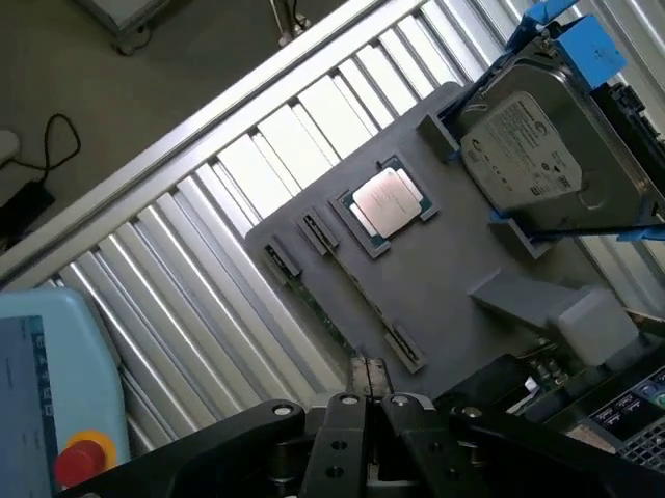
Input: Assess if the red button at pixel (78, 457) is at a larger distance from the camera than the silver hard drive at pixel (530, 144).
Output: Yes
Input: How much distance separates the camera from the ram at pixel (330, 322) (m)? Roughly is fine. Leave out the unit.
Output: 0.32
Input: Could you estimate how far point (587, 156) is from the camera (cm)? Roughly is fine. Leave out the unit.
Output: 19
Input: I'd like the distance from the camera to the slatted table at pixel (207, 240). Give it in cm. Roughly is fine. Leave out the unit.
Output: 33
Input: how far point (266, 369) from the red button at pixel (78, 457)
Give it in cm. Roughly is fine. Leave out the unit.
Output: 14
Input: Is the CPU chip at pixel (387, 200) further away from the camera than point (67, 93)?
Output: No
